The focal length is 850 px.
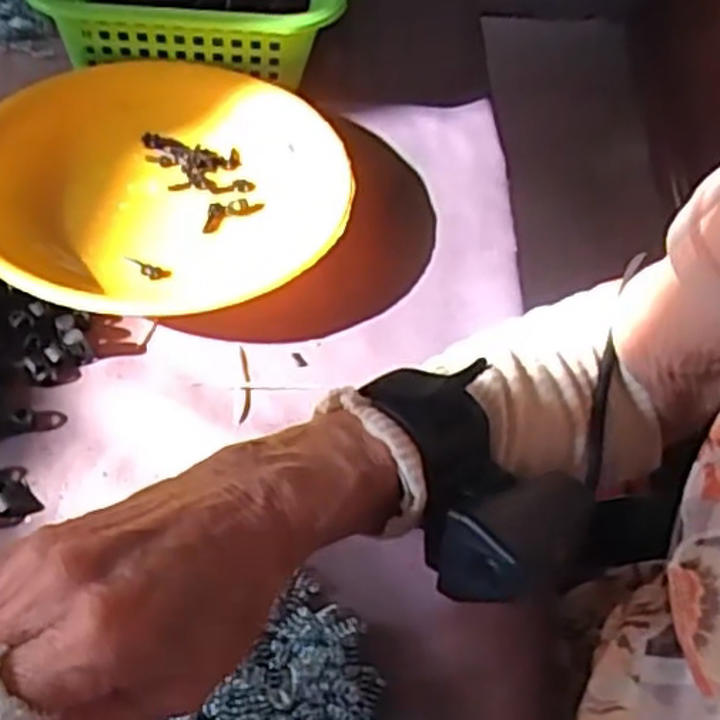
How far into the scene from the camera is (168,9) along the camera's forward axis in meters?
0.577

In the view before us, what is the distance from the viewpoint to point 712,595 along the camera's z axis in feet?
0.959

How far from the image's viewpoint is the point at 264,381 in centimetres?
48.4

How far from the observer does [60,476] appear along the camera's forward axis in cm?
42.2

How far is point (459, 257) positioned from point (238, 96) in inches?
7.79

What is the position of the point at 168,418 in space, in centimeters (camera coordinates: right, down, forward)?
(-10.5, 3.2, 45.4)

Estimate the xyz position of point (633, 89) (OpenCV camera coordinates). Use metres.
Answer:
(0.479, -0.482, 1.714)

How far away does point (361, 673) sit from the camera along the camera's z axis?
14.73 inches

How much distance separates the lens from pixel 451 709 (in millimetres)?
371

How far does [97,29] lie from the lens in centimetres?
58.9

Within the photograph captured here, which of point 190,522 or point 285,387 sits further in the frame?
point 285,387

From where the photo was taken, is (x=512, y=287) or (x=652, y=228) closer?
(x=512, y=287)

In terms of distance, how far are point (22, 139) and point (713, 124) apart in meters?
1.227

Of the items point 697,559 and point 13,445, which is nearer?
point 697,559

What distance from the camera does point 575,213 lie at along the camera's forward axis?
1.544m

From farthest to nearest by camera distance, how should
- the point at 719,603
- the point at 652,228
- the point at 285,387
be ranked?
the point at 652,228 > the point at 285,387 > the point at 719,603

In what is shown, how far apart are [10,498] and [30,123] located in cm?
27.6

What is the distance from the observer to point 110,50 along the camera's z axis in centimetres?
61.2

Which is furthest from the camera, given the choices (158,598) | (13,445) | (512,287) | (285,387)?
(512,287)

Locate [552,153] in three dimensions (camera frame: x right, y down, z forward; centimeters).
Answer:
(31.6, -34.7, 158.7)

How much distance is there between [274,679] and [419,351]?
22.4 centimetres

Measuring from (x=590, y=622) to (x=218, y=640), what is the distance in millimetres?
219

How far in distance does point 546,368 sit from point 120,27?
0.400 metres
